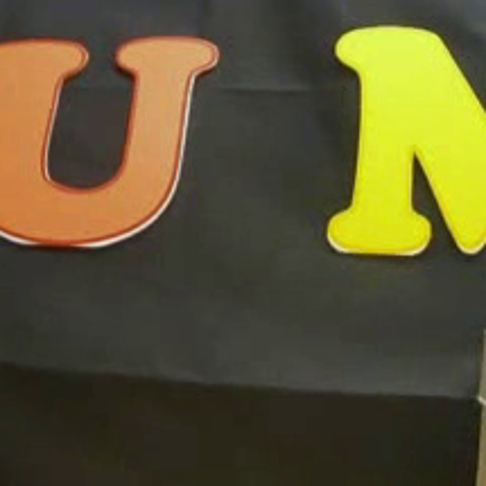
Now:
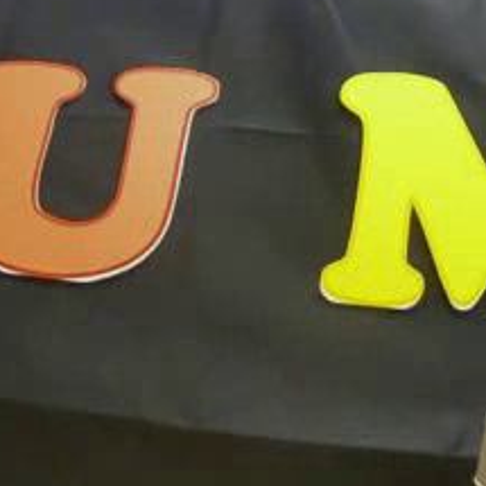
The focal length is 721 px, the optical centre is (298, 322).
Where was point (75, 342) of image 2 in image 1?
[91, 307]
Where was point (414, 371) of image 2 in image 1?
[424, 316]
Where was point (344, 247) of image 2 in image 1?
[350, 198]
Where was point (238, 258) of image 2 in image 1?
[245, 215]
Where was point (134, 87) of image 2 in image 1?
[135, 57]
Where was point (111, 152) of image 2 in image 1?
[117, 121]
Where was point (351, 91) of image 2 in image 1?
[347, 47]
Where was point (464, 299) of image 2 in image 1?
[471, 243]
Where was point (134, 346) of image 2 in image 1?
[149, 307]
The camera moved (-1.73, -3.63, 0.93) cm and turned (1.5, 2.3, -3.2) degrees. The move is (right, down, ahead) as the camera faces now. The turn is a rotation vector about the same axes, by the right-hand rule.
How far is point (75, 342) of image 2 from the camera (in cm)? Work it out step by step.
In image 1: (91, 307)
Lens distortion: too large to triangulate
Estimated depth ≈ 72.8 cm
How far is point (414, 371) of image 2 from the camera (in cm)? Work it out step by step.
In image 1: (424, 316)
Lens distortion: too large to triangulate
Estimated depth ≈ 74.4 cm
